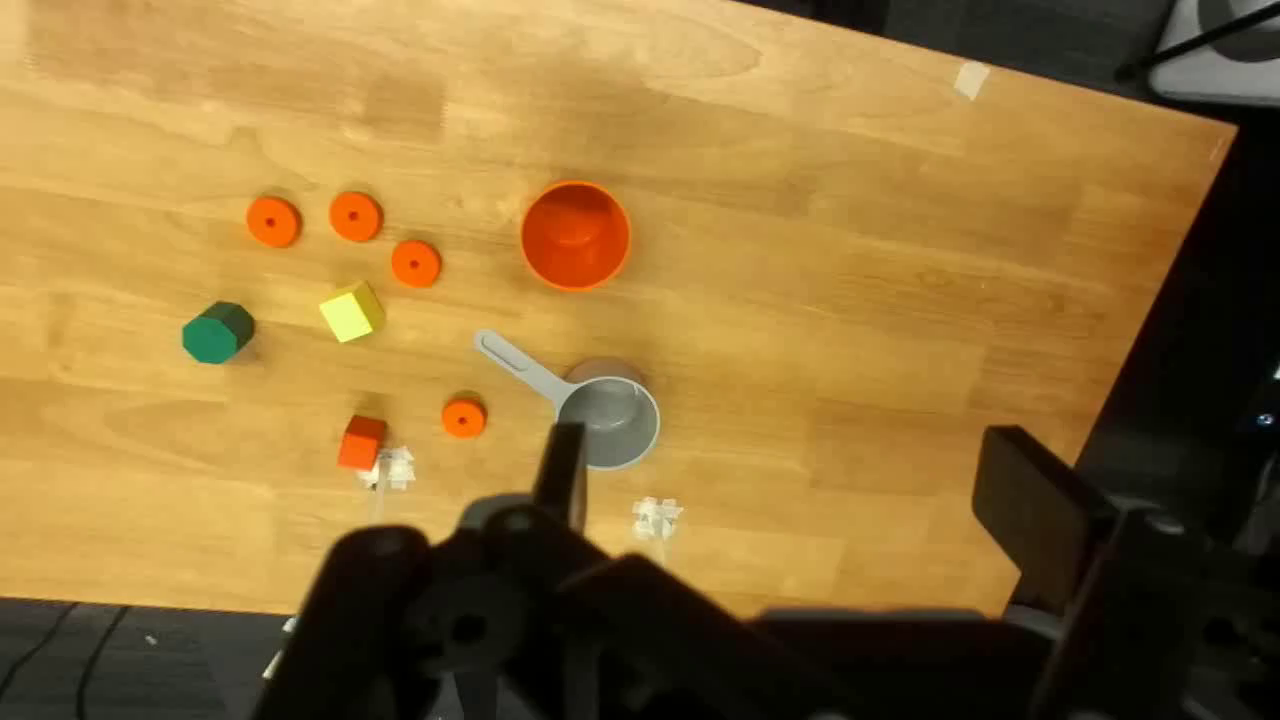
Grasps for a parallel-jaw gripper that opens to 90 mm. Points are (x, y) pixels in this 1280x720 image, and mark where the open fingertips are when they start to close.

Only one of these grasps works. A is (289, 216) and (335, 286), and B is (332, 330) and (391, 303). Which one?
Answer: B

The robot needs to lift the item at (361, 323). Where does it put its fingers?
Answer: [[303, 308], [405, 307]]

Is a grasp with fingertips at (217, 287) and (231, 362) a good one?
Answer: Yes

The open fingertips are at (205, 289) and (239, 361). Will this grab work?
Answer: Yes

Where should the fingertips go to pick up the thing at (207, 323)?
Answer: [[194, 299], [256, 352]]

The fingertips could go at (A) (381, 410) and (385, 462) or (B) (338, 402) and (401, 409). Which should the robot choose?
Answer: A

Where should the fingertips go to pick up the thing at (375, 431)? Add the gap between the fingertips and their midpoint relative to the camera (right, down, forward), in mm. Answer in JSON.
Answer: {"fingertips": [[335, 429], [395, 443]], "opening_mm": 49, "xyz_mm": [-235, 61, 623]}

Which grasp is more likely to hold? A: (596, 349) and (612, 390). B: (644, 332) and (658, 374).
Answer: A

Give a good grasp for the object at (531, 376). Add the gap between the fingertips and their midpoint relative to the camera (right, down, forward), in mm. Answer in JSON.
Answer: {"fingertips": [[525, 401], [552, 326]], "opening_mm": 70, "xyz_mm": [-85, 0, 597]}

